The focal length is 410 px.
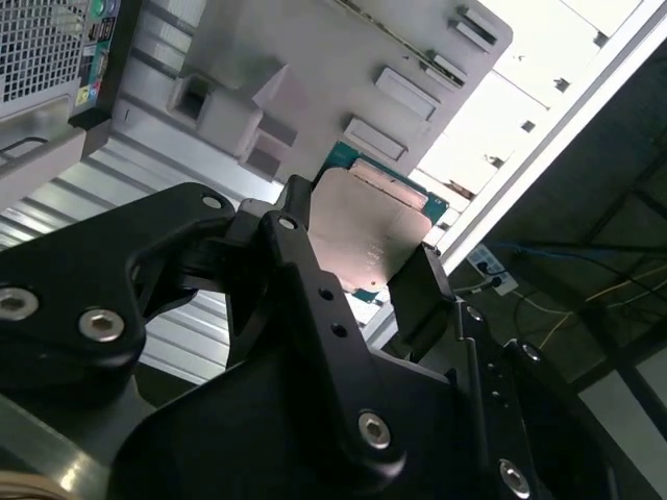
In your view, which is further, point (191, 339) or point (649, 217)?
point (649, 217)

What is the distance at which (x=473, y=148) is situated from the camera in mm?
375

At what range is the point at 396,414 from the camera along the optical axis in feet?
0.22

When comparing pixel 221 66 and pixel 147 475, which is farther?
pixel 221 66

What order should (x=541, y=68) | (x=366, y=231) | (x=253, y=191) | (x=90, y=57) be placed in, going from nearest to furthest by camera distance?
(x=366, y=231) → (x=90, y=57) → (x=541, y=68) → (x=253, y=191)

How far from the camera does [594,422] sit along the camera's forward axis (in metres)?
0.10

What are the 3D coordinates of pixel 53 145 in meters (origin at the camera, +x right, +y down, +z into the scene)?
(-0.201, -0.073, 0.295)

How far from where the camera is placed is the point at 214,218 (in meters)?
0.10

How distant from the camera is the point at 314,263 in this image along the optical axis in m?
0.10

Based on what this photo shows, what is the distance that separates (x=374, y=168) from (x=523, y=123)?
0.28 meters

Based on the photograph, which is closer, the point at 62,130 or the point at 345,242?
the point at 345,242

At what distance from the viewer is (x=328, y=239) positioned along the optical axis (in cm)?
14.9

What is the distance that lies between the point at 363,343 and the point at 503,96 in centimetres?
33.8

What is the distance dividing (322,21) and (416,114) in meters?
0.11

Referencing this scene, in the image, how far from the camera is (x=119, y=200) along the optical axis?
0.42 meters

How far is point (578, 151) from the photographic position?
1175 millimetres

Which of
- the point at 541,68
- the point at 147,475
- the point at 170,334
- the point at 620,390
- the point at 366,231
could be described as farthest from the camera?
the point at 620,390

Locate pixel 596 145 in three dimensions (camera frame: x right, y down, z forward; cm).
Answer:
(75.4, -29.0, 116.3)

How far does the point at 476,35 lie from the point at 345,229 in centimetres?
23.5

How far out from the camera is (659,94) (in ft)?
3.59

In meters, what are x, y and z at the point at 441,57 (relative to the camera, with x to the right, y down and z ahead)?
(0.082, -0.142, 0.308)

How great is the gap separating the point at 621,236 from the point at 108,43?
4.894 feet

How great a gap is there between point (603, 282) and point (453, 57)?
1.36m
